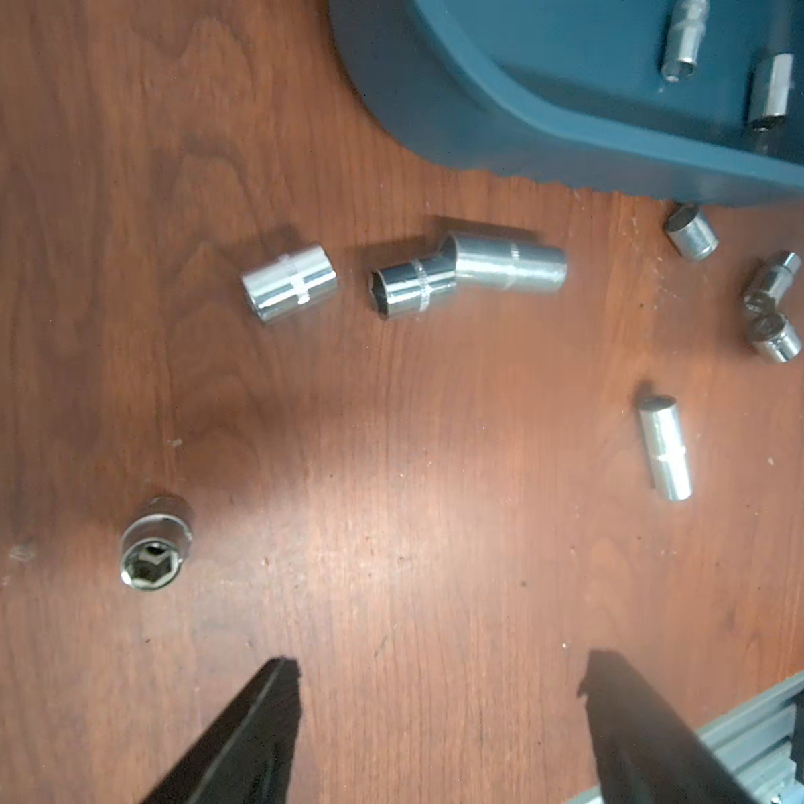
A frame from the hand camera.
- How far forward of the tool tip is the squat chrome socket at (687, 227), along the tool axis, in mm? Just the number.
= 156
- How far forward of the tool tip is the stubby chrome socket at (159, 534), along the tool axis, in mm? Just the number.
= 29
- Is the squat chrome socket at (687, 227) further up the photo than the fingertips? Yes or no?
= Yes.
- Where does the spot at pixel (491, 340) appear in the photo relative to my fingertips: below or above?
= Above.
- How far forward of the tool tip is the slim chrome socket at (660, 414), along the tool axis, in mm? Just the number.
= 127
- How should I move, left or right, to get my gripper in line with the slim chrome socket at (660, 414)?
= right
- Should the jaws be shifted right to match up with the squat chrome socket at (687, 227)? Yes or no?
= Yes.
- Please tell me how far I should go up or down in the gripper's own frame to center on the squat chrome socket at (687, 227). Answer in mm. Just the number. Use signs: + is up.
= 64
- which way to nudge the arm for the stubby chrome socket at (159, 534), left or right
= left
